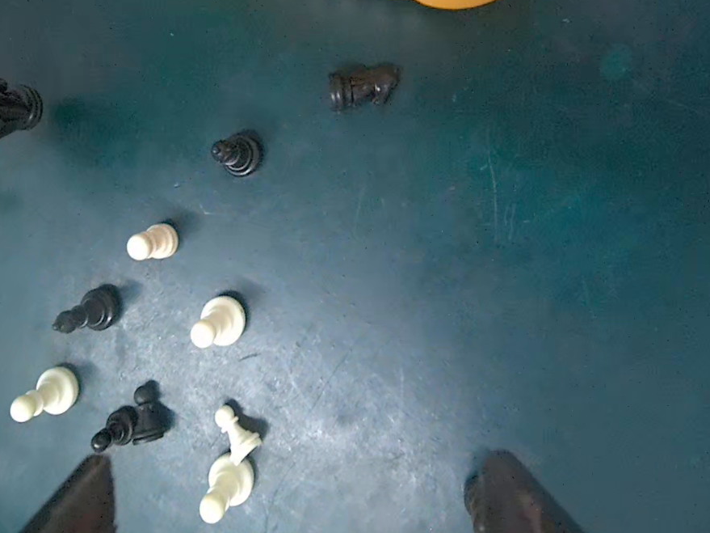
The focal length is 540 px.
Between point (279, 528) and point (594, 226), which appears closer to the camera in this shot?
point (594, 226)

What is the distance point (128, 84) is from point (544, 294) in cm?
22.1

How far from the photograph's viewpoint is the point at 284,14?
0.252 meters

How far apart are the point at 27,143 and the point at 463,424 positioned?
10.11 inches

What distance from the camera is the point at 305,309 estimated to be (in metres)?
0.265

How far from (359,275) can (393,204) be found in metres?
0.035

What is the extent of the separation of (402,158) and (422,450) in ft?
0.407

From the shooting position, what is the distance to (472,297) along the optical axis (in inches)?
10.16

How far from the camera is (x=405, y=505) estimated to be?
10.63 inches

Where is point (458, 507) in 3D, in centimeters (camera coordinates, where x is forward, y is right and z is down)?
(26.8, 4.3, 9.7)

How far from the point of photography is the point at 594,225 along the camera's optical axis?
0.251 meters

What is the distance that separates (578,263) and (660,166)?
5.0cm

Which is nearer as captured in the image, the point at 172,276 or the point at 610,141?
the point at 610,141

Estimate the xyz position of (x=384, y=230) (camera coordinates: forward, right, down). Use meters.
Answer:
(0.258, 0.013, -0.017)

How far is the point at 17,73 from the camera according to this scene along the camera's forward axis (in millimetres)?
265

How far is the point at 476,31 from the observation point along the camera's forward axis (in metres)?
0.246

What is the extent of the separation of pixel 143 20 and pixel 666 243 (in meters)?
0.261

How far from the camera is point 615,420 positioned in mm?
258

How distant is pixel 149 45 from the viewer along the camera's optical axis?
25.8cm

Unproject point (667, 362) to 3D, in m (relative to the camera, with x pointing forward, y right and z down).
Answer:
(0.254, 0.127, 0.034)
